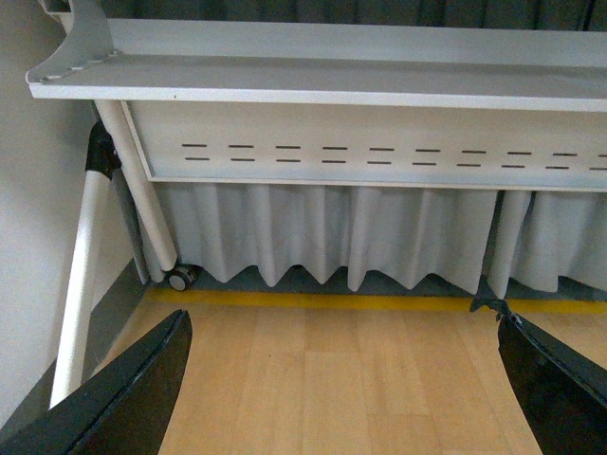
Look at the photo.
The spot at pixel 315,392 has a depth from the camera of 720 millimetres.
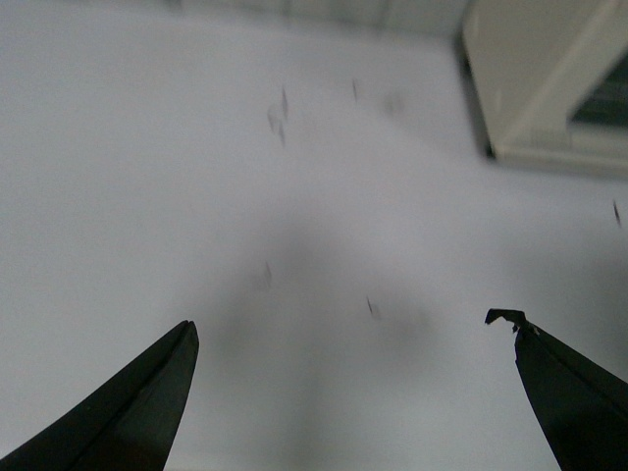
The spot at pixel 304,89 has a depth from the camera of 396 millimetres.
